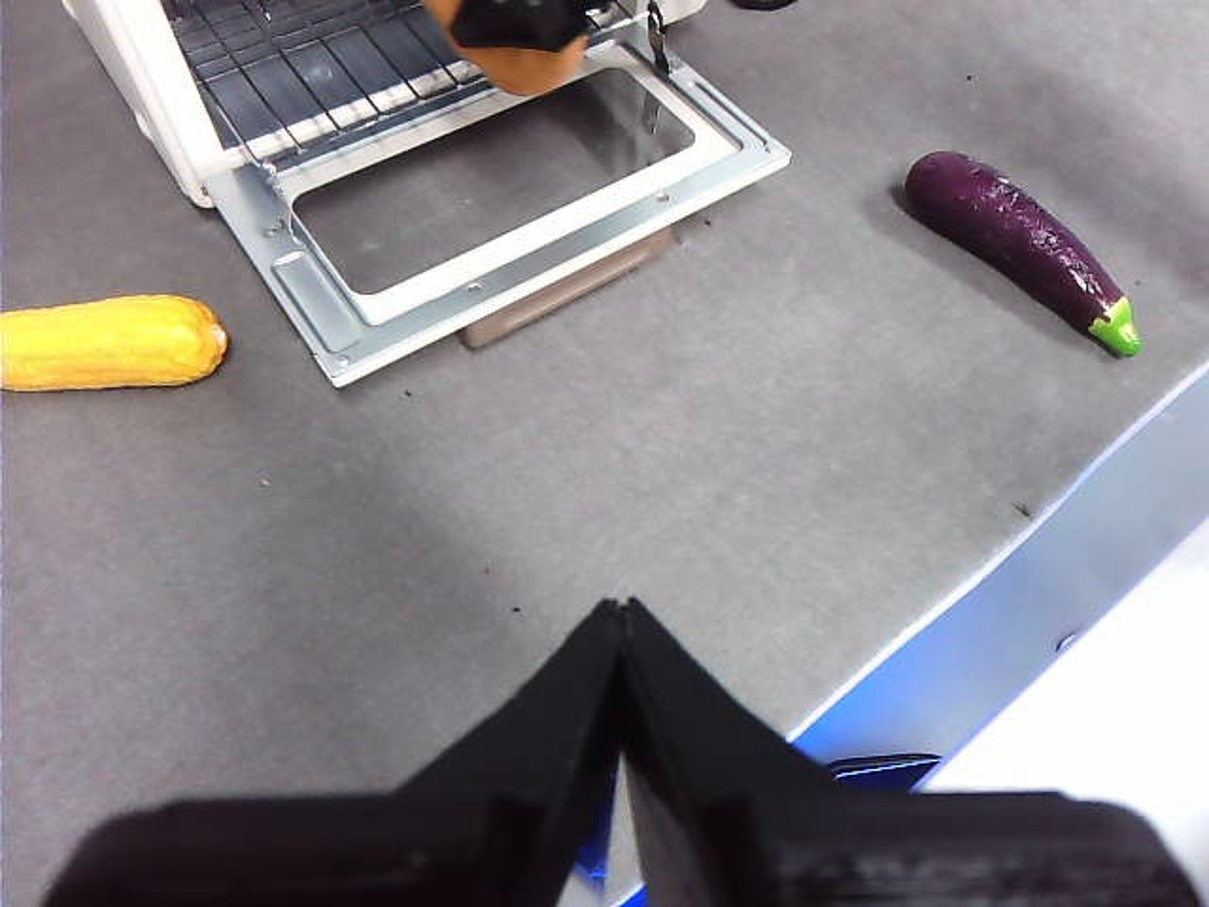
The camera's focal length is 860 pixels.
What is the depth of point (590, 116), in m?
0.568
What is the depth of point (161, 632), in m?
0.393
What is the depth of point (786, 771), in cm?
8.2
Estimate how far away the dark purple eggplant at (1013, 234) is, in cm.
49.8
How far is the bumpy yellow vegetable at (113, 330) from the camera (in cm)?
43.0
